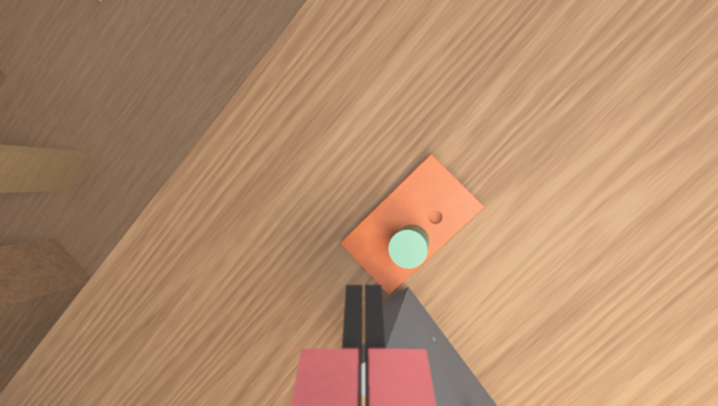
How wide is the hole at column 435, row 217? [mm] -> 16 mm
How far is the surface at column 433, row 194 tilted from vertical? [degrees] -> 90 deg
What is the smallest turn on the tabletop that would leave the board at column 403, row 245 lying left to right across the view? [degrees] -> 45 deg
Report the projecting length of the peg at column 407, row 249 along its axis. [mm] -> 57 mm
